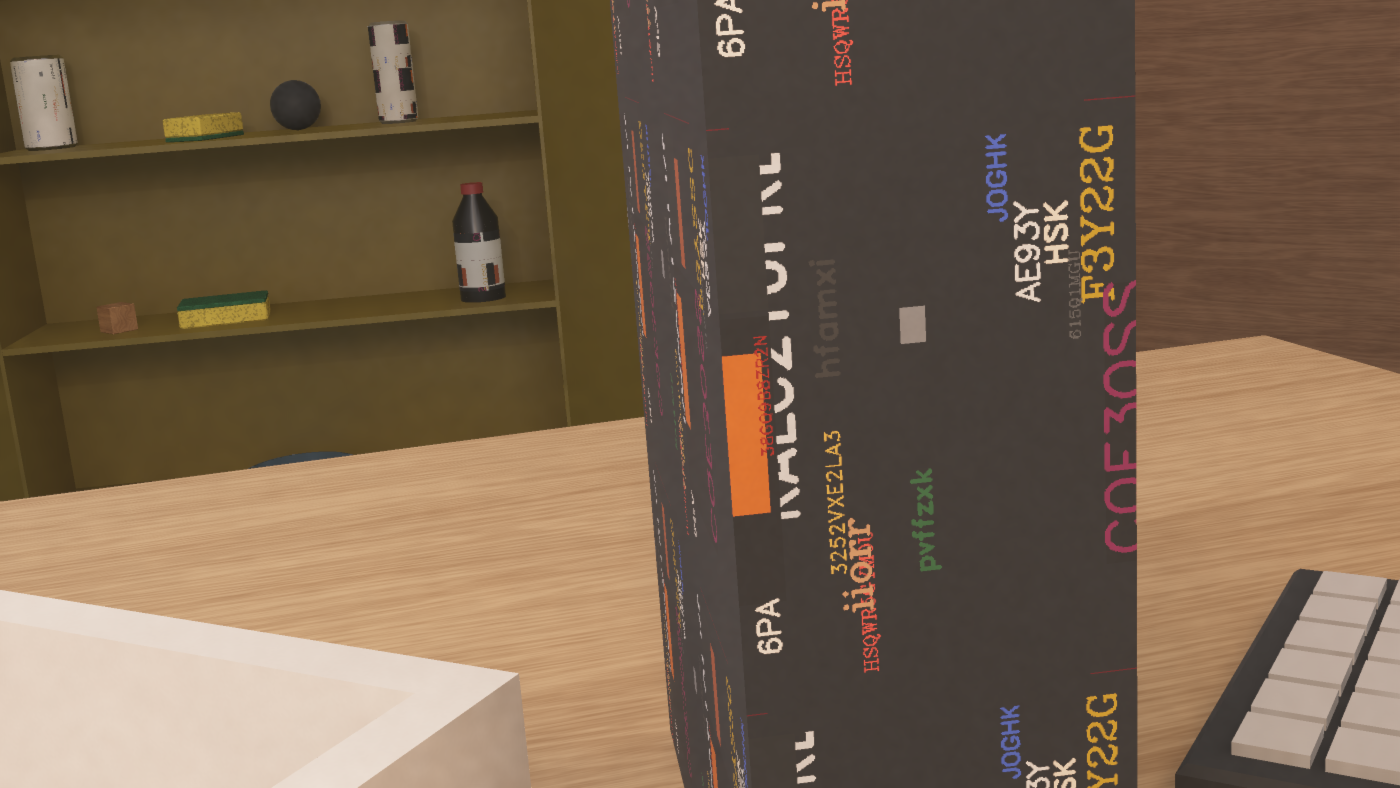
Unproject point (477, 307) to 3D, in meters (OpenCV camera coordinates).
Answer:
(-0.296, -0.115, 1.994)

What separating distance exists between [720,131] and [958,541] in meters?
0.067

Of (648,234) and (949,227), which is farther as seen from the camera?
(648,234)

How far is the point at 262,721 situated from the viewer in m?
0.256

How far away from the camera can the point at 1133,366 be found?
20.9 cm

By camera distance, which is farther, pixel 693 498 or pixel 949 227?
pixel 693 498

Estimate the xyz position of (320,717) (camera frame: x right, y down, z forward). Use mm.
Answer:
(-63, 54, 249)

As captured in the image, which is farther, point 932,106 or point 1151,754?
point 1151,754

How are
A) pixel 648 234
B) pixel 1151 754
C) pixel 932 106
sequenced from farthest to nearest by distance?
pixel 1151 754 > pixel 648 234 > pixel 932 106

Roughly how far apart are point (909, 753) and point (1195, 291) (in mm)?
2468

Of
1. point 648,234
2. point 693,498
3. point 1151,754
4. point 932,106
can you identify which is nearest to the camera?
point 932,106

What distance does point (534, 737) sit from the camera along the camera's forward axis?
387mm

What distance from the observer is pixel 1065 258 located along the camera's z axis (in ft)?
0.669

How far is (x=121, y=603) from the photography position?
50.7 centimetres

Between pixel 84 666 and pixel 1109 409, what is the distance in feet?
0.619

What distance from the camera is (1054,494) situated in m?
0.212

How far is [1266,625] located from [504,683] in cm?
23.3

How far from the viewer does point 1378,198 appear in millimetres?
2323

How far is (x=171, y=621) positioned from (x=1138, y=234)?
2475mm

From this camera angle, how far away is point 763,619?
0.690 ft

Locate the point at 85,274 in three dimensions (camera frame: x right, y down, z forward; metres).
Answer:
(-0.865, -0.168, 2.109)

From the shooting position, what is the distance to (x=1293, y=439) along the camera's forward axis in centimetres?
59.5

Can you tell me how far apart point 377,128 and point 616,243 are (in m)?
0.365
